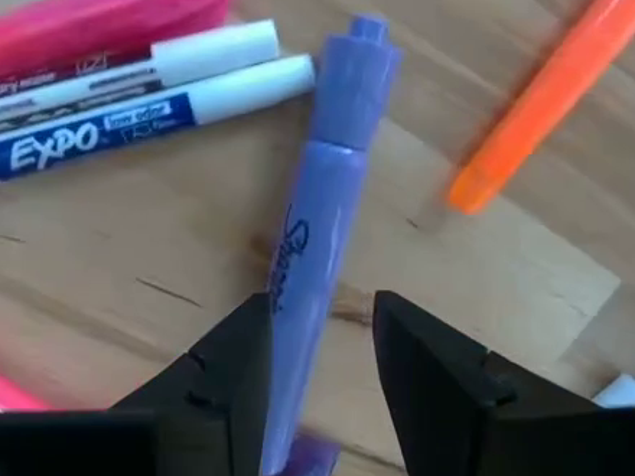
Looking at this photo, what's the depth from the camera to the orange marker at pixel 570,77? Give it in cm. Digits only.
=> 12.1
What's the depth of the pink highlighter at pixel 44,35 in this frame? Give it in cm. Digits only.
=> 9.7
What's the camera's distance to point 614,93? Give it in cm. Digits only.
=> 13.2
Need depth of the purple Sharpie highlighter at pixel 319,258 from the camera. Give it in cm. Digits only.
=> 11.7
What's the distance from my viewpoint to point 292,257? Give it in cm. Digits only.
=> 11.6
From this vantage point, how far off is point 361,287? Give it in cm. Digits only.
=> 13.6
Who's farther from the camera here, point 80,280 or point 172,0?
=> point 80,280
